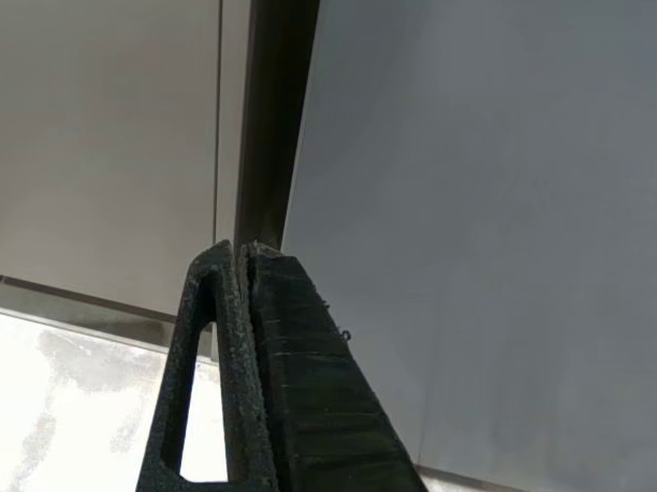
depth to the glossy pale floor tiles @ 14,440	30.7 inches
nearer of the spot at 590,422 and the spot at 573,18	the spot at 573,18
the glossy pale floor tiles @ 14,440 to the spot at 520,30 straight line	28.5 inches
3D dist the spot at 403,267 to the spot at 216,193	8.2 inches
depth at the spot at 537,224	17.5 inches
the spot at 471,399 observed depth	26.0 inches
